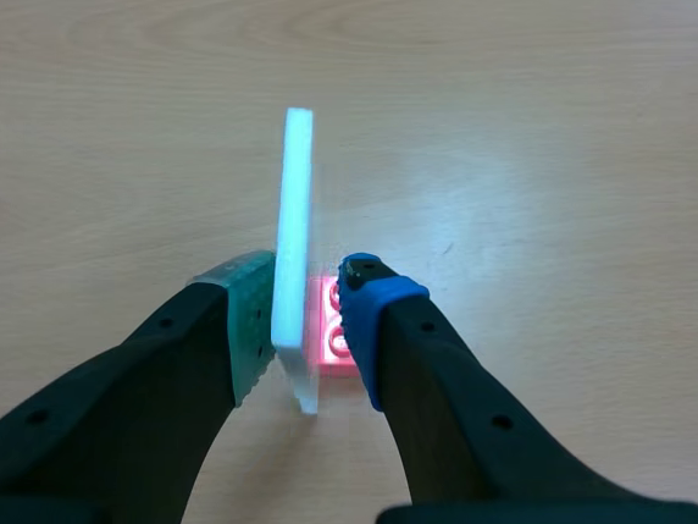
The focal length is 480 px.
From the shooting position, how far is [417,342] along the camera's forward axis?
82 mm

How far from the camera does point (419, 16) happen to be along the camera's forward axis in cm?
25.9

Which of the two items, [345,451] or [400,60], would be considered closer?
[345,451]

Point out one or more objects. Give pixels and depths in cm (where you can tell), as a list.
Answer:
- pink studded block (326,335)
- card (292,213): 8.8 cm

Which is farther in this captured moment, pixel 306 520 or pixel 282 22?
pixel 282 22

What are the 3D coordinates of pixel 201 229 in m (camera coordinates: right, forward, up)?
(-0.063, 0.205, 0.014)

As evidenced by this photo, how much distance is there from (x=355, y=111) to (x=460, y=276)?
9.7 centimetres

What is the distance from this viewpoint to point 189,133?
8.90 inches

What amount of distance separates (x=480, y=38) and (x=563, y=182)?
9.6 centimetres

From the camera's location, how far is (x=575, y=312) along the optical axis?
18.9cm

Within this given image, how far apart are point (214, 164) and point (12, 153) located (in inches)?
3.74

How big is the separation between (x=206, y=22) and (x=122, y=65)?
5.0 centimetres

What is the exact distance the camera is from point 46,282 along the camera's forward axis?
0.195 m

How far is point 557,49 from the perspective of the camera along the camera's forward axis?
0.249 meters

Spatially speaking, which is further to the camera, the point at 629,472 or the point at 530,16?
the point at 530,16

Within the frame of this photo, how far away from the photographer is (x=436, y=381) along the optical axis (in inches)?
2.83

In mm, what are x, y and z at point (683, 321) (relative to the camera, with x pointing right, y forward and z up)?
(135, 188, -24)

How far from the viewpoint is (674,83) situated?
0.240 meters
